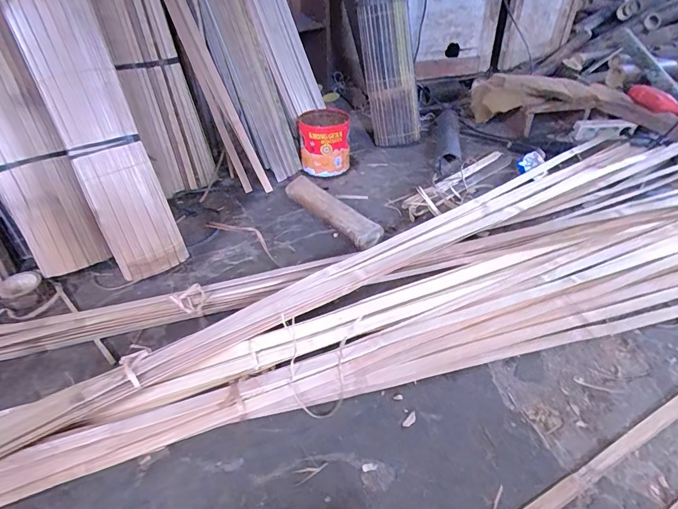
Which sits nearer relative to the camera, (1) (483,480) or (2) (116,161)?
(1) (483,480)

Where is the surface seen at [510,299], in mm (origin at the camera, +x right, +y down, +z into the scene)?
(333, 88, 782)

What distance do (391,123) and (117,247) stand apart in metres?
0.868

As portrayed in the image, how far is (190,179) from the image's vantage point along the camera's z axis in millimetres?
1698

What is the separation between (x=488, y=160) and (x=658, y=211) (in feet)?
1.474

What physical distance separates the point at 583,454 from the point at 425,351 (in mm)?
266

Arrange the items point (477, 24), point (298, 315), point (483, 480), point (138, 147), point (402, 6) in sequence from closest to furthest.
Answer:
point (483, 480), point (298, 315), point (138, 147), point (402, 6), point (477, 24)

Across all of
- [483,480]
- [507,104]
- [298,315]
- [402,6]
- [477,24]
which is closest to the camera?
[483,480]

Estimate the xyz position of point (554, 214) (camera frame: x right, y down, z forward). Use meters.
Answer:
(0.539, -0.100, 1.009)

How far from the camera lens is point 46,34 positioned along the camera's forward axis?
0.800 meters

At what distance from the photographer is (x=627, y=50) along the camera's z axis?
5.198ft

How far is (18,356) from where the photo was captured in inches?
28.45

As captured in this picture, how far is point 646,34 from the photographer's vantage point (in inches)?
73.56

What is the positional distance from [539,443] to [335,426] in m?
0.304

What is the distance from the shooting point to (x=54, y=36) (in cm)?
80.3

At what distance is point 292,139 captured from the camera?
126.4cm

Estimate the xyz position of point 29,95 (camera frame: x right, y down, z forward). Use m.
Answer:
(-0.673, -0.345, 0.875)

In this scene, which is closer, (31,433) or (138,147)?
(31,433)

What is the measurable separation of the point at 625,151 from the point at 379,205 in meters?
0.783

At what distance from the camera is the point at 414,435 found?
609 mm

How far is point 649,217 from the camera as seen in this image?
97.4 centimetres

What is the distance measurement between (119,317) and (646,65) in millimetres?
1790

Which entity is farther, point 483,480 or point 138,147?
point 138,147
